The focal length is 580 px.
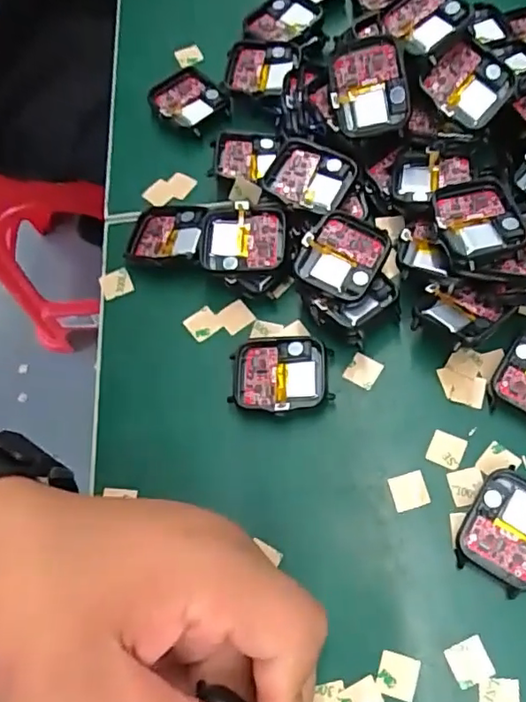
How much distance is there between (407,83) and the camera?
0.278 m

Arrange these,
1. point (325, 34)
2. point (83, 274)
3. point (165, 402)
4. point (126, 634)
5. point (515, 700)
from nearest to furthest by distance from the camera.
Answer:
point (126, 634)
point (515, 700)
point (165, 402)
point (325, 34)
point (83, 274)

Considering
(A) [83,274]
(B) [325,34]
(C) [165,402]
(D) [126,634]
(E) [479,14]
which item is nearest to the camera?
(D) [126,634]

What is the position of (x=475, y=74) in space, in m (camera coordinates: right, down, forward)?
(0.107, -0.137, 0.280)

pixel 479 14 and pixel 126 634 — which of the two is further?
pixel 479 14

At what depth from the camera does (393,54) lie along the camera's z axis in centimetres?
27.5

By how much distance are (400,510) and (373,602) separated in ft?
0.130

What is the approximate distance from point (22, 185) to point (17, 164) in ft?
0.340

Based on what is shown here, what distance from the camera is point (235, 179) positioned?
31.9 cm

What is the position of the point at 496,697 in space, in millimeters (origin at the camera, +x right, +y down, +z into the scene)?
(91, 134, 208)

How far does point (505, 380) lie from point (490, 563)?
0.082 m

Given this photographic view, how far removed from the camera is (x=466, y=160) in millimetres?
285

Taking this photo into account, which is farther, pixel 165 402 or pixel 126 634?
pixel 165 402

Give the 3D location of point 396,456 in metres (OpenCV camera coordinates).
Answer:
(0.061, 0.048, 0.253)

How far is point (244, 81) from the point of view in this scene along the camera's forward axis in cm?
34.7

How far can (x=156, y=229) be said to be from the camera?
32.4 cm

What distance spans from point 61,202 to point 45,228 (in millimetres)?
473

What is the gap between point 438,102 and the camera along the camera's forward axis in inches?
11.12

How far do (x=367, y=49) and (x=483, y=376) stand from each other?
0.167 meters

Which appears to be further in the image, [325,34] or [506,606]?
[325,34]

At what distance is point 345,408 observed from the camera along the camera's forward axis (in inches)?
10.66

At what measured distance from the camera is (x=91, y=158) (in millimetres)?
642

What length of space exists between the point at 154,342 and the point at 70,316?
0.775 meters
